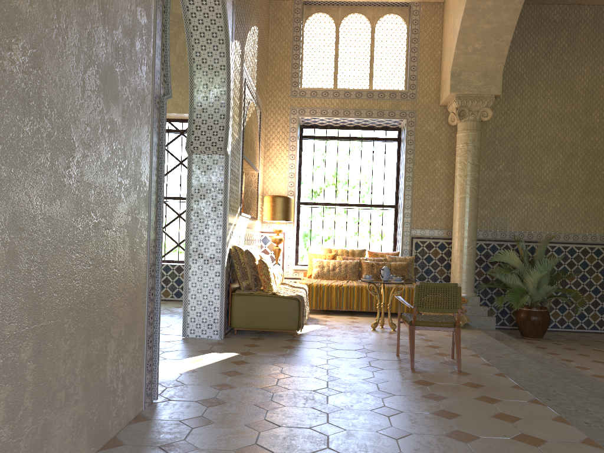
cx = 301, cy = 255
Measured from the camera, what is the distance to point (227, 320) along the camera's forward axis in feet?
30.8

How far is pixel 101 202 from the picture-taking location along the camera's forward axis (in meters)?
3.96

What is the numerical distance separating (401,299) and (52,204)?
5604 millimetres

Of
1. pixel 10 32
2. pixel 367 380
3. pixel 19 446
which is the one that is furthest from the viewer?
pixel 367 380

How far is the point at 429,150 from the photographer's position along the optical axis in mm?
13519

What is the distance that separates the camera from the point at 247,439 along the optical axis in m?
4.44

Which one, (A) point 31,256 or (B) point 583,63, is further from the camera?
(B) point 583,63

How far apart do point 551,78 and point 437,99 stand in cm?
291

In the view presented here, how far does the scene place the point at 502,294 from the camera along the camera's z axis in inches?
532

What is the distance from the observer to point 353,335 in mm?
9717

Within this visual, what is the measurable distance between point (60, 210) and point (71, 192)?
0.61 feet

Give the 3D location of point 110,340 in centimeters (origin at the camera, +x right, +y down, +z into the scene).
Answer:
(-155, 68, 422)

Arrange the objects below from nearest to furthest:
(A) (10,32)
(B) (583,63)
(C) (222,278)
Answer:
(A) (10,32) < (C) (222,278) < (B) (583,63)

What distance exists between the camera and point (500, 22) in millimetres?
11475

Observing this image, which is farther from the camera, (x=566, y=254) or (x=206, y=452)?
(x=566, y=254)

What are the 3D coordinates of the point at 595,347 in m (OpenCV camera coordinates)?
(6.40, 2.01, 11.39)

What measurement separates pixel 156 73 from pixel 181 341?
4.70 meters

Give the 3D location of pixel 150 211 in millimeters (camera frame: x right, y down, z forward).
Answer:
(-1465, -426, 5036)

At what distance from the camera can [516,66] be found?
13368 mm

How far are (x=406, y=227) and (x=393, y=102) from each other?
3.26 m

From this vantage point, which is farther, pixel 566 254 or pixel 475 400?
pixel 566 254

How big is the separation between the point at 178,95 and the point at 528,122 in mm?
9105

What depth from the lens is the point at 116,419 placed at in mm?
4414
